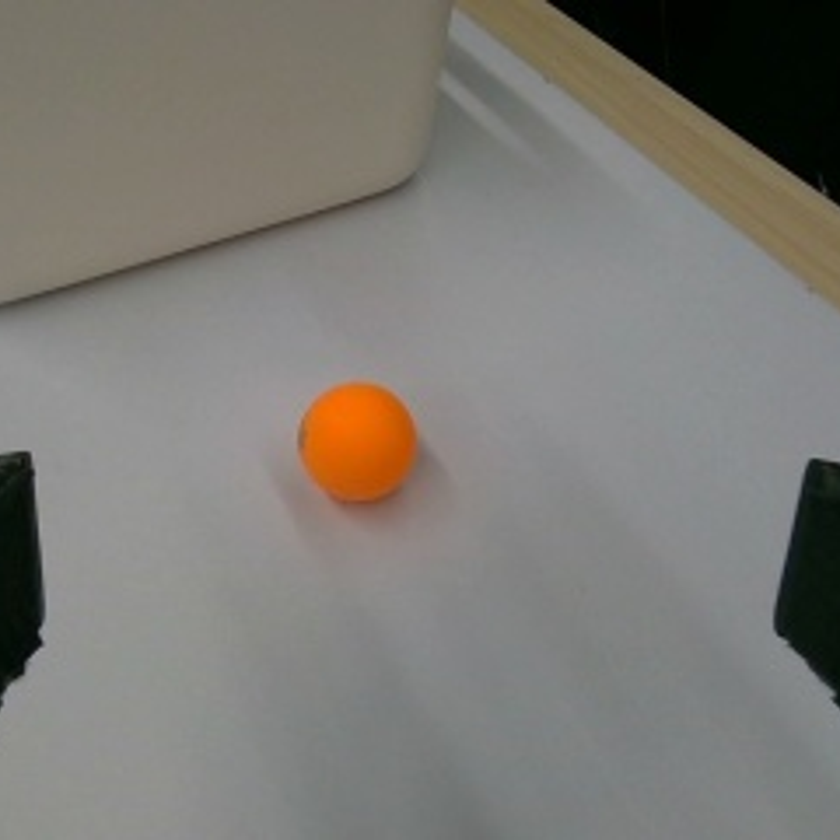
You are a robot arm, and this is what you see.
For a 3in opening, is the small orange ball narrow enough? True or false?
Answer:
true
